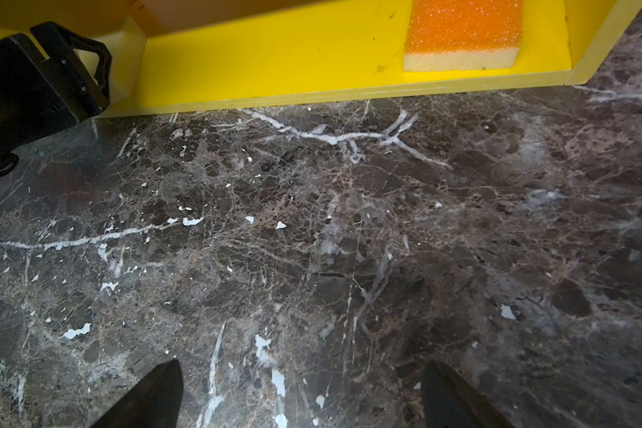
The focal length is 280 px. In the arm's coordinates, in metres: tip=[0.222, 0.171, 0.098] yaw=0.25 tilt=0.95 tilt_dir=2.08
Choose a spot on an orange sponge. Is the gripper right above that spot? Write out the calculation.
Orange sponge: pixel (467, 13)
Going straight down, the gripper lands at: (346, 369)
Error right in the image ≈ 0.107 m
Error up in the image ≈ 0.202 m
Image right, in the arm's axes = (cos(yaw), sin(yaw)) = (cos(0.25), sin(0.25)) = (0.969, 0.247)
Image up, in the arm's axes = (-sin(yaw), cos(yaw)) = (-0.247, 0.969)
Move = error right * image right + error up * image up = 0.107 * (0.969, 0.247) + 0.202 * (-0.247, 0.969) = (0.054, 0.222) m
Goal = tip + move = (0.222, 0.171) + (0.054, 0.222) = (0.276, 0.393) m
Distance to move = sqrt(0.054^2 + 0.222^2) = 0.228 m
Lined up (within 0.02 m)? 0.228 >= 0.02, so no
